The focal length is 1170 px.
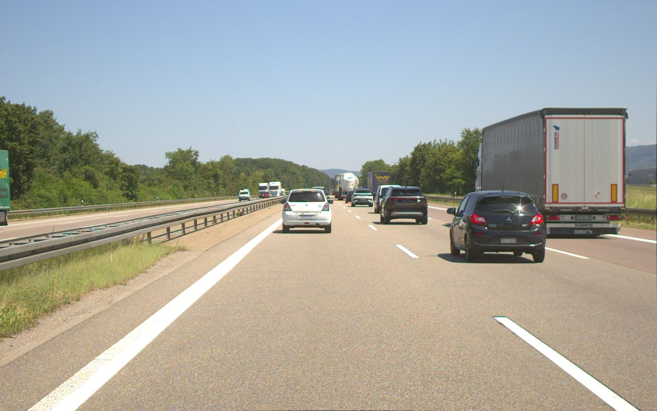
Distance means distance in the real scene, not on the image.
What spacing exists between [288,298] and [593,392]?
7.78 m

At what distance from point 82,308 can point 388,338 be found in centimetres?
479

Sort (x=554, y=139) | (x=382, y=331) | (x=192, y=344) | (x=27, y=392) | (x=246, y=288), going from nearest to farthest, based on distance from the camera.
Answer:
(x=27, y=392) → (x=192, y=344) → (x=382, y=331) → (x=246, y=288) → (x=554, y=139)

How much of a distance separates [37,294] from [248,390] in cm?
671

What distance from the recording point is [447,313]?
1431cm

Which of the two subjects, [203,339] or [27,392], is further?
[203,339]

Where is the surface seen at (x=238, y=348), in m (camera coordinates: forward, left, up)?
(11.15, 0.83, -1.39)

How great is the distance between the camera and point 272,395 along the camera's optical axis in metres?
8.72

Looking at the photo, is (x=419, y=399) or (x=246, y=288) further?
(x=246, y=288)

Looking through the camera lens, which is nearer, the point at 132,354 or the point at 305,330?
the point at 132,354

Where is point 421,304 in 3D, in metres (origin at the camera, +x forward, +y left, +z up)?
(15.55, -1.27, -1.36)

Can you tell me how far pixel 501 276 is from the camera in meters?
20.7

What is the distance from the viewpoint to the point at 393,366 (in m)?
10.1

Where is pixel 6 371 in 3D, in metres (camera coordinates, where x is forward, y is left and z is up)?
(9.95, 2.72, -1.43)

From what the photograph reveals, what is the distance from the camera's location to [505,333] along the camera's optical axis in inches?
490

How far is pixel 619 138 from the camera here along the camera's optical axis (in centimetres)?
3514

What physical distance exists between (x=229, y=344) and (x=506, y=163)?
34.6m

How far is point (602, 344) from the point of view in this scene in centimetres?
1162

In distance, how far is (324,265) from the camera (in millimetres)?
23223

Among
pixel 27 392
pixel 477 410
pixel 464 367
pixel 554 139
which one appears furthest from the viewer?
pixel 554 139

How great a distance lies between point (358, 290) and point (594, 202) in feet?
62.8

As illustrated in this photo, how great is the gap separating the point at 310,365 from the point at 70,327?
3.90 m

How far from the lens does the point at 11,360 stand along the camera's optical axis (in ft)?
34.5
